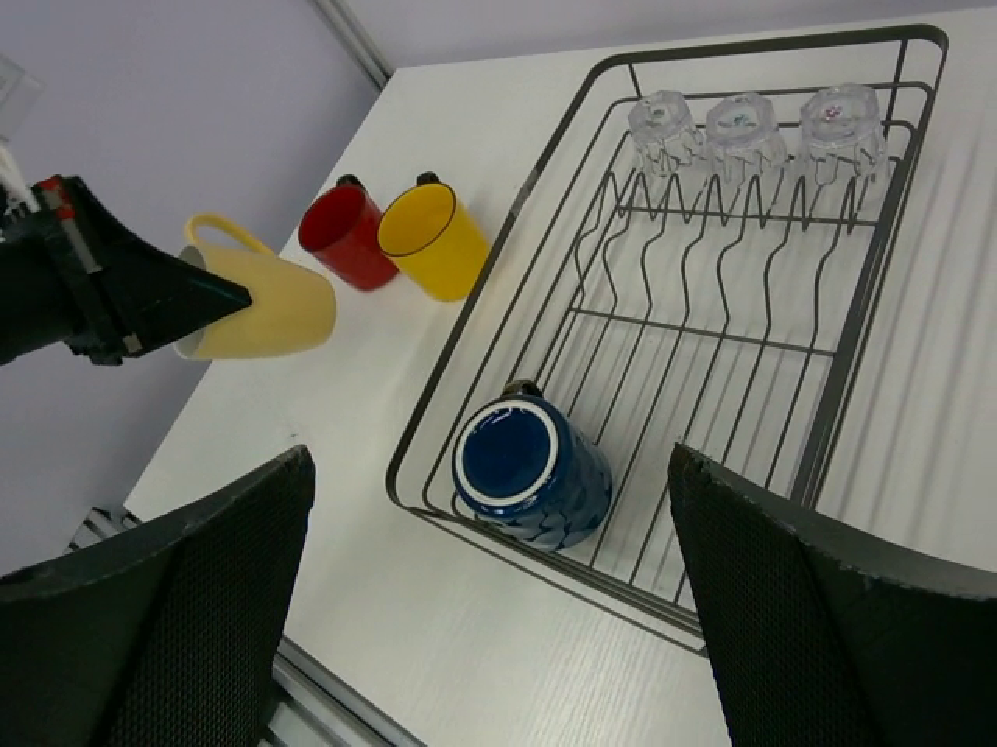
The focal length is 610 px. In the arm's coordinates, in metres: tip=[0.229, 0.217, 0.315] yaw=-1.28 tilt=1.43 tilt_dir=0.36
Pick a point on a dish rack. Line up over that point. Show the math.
Dish rack: at (673, 310)
Where the gripper would land: (706, 631)
Error right in the image ~ 0.020 m, ignoring height (the point only appears left of the landing spot because of the viewpoint)
Error up in the image ~ 0.240 m
Image right, in the arm's axes = (cos(yaw), sin(yaw)) = (cos(-1.28), sin(-1.28)) = (0.287, -0.958)
Image up, in the arm's axes = (-sin(yaw), cos(yaw)) = (0.958, 0.287)
Move = error right * image right + error up * image up = 0.020 * (0.287, -0.958) + 0.240 * (0.958, 0.287) = (0.236, 0.050) m
New position = tip + move = (0.229, 0.217) + (0.236, 0.050) = (0.465, 0.267) m
Length of the move = sqrt(0.236**2 + 0.050**2) = 0.241 m
Lined up before moving (within 0.02 m)? 0.241 >= 0.02, so no
